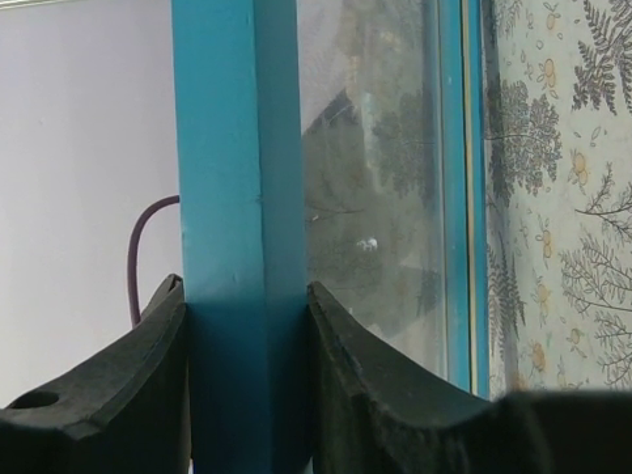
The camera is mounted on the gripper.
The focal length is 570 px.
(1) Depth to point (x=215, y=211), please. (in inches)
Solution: 4.4
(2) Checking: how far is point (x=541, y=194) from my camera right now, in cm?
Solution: 34.9
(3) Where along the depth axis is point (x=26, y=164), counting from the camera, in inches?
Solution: 36.2
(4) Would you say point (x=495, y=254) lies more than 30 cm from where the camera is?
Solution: Yes
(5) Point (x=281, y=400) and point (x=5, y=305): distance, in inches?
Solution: 39.2
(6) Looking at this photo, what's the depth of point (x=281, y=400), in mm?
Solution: 116
